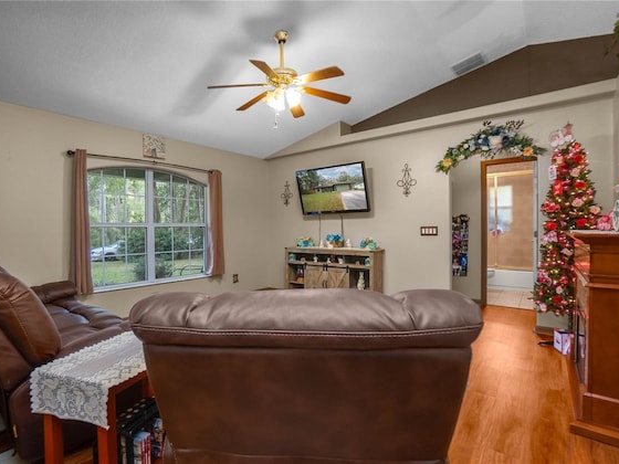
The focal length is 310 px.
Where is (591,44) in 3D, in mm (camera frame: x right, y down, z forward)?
(2996, -1995, 3429)

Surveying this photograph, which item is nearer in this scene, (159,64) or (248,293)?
(248,293)

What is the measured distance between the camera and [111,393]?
4.01 feet

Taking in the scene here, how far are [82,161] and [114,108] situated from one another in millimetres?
716

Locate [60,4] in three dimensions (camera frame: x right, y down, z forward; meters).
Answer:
(-1.84, -1.68, 2.15)

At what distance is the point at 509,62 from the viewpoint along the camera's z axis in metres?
3.88

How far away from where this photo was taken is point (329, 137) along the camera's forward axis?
196 inches

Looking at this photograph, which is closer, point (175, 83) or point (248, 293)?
point (248, 293)

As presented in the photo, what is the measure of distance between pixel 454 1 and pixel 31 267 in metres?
4.93

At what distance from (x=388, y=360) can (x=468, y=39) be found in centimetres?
386

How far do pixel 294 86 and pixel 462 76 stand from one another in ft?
8.78

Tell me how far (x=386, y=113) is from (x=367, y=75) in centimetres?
104

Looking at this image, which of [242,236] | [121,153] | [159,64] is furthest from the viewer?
[242,236]

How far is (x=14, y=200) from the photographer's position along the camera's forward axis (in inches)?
119

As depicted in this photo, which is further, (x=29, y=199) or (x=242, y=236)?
(x=242, y=236)

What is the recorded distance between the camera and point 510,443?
177cm

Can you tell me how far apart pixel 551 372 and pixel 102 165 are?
507 cm

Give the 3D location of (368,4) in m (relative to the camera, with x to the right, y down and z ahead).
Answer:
(0.50, -1.97, 2.68)

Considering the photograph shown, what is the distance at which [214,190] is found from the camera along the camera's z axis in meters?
4.76

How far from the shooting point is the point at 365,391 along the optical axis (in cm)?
79

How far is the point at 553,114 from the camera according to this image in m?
3.60

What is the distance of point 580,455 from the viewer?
1.69m

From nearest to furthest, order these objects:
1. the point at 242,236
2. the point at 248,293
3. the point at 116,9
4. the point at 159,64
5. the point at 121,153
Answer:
the point at 248,293, the point at 116,9, the point at 159,64, the point at 121,153, the point at 242,236
